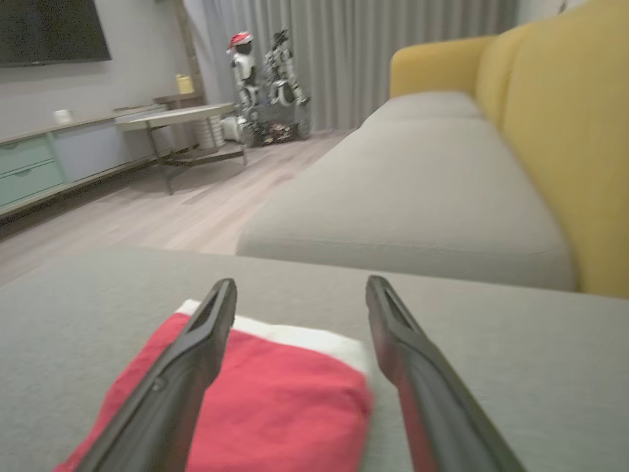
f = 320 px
The camera sees the television @ (x=2, y=29) at a depth of 1.79 m.
The surface at (x=30, y=118) appears at a camera distance of 2.00 m.
In this photo, of the surface at (x=258, y=77) and the surface at (x=140, y=311), the more distant one is the surface at (x=258, y=77).
The surface at (x=477, y=295) sits 0.31 m from the camera.
From where the picture was taken, the surface at (x=213, y=132) is about 3.28 m away.
